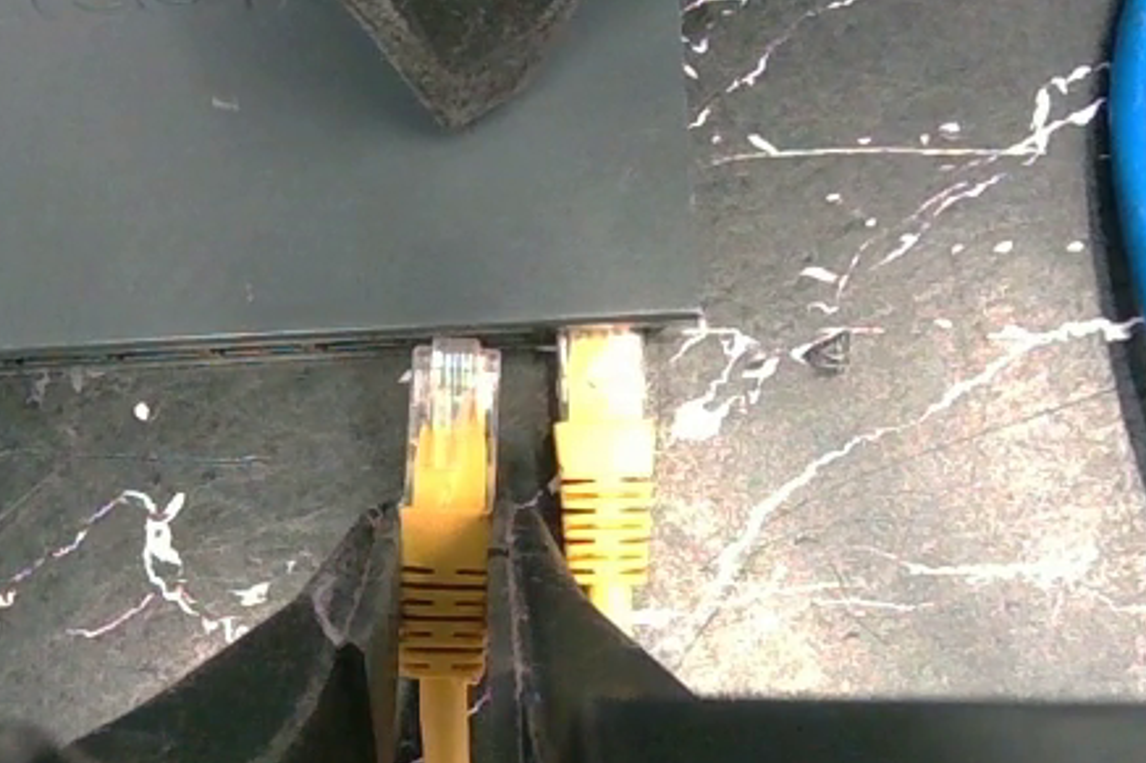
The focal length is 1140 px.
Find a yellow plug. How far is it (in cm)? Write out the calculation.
Pixel: (607, 433)
Edges: (562, 478), (654, 478)
Apparent size = 654 - 562 = 92 px
True size ≈ 1.2 cm
Depth = focal length * true size / apparent size = 1140 * 1.2 / 92 = 14.9 cm
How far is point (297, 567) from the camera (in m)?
0.166
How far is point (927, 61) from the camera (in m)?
0.172
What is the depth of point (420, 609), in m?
0.146
